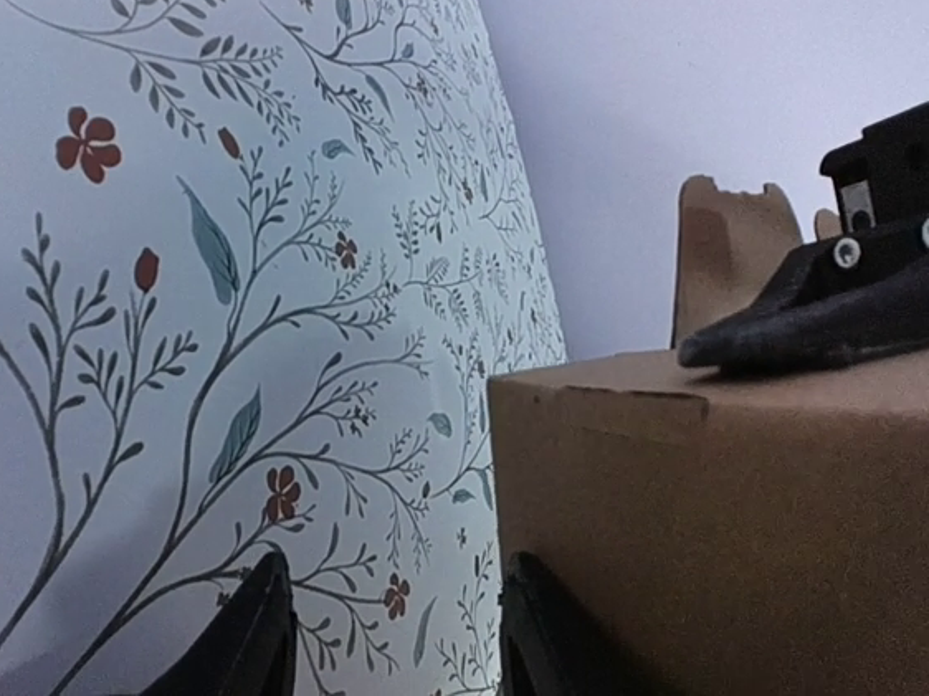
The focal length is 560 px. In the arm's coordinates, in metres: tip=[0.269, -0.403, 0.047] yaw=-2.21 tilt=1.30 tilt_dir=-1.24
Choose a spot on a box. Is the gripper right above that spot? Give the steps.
Box: at (739, 523)
Spot straight below the gripper: (216, 569)
Offset right in the picture ≈ -0.037 m, ignoring height (the point only appears right of the landing spot because of the viewpoint)
Offset up in the picture ≈ 0.005 m
Picture right, in the arm's axes = (cos(yaw), sin(yaw)) = (cos(-2.21), sin(-2.21)) = (-0.597, -0.803)
Picture up, in the arm's axes = (-sin(yaw), cos(yaw)) = (0.803, -0.597)
Move = offset right × picture right + offset up × picture up = -0.037 × (-0.597, -0.803) + 0.005 × (0.803, -0.597) = (0.026, 0.027) m
New position = tip + move = (0.269, -0.403) + (0.026, 0.027) = (0.295, -0.376) m
Length of the move = √(0.026² + 0.027²) = 0.037 m
Lined up (within 0.02 m)? 0.037 ≥ 0.02, so no
